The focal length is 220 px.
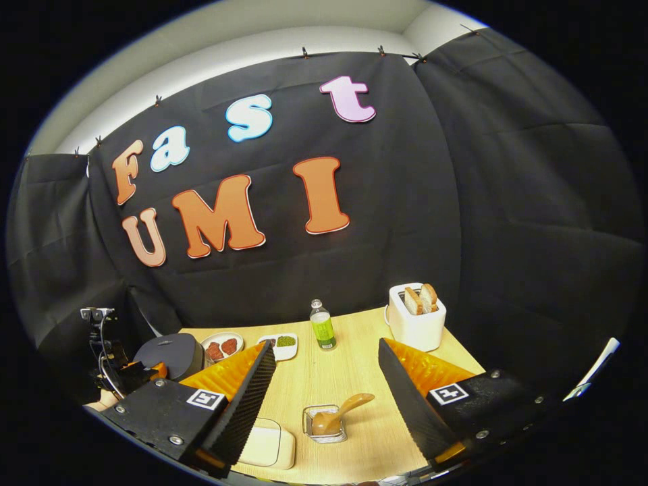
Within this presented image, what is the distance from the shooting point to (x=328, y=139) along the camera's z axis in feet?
2.385

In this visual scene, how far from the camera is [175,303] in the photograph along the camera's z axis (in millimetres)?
841

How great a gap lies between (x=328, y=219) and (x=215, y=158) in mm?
528

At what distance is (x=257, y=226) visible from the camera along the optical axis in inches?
30.80

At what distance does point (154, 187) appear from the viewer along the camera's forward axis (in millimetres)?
704

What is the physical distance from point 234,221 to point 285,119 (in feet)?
1.622

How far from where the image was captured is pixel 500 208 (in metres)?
0.551

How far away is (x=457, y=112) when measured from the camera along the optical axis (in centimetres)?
57.3

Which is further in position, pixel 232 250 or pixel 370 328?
pixel 232 250

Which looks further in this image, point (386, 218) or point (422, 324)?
point (386, 218)

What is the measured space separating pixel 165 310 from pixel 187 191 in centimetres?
71.5

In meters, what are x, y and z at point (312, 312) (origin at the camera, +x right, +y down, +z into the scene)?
(-0.032, 0.229, 0.599)

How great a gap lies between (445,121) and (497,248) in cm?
61.9

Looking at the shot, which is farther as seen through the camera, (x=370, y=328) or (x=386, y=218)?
(x=386, y=218)

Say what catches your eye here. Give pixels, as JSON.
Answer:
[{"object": "chopstick holder", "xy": [324, 426]}]

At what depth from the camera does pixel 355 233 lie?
0.808 m

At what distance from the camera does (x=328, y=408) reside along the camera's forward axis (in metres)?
0.359

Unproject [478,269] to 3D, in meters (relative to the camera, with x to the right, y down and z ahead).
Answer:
(0.630, 0.118, 0.707)
